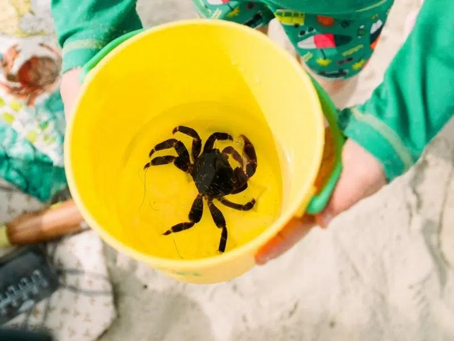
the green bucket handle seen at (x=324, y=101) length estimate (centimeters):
16.5
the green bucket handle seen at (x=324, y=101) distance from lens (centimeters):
42.7
